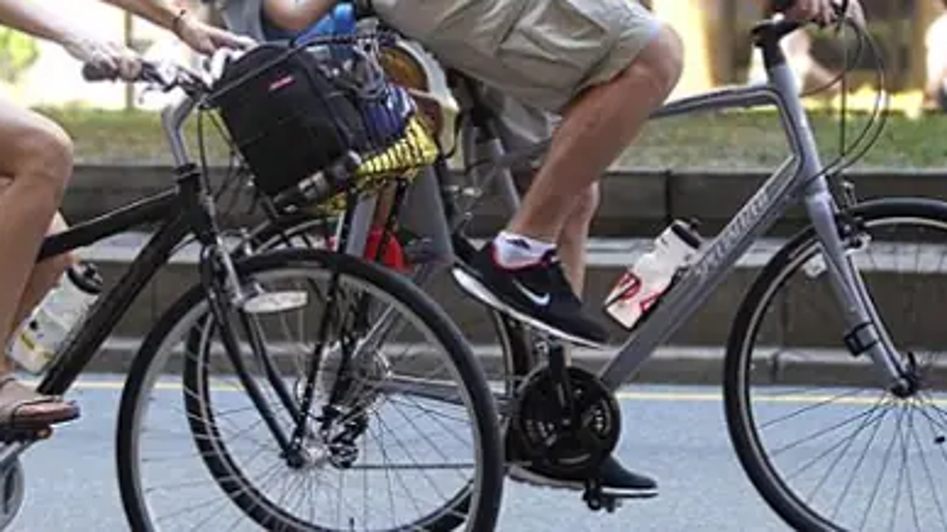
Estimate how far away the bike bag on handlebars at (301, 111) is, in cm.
964.1
